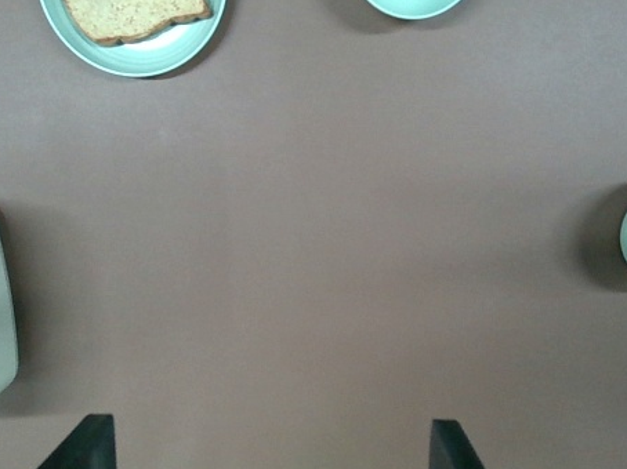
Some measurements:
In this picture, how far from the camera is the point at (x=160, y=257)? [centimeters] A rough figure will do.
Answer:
64
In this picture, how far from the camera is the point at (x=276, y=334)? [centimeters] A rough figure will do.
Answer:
66
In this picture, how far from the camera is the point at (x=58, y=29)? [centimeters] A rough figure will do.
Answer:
56
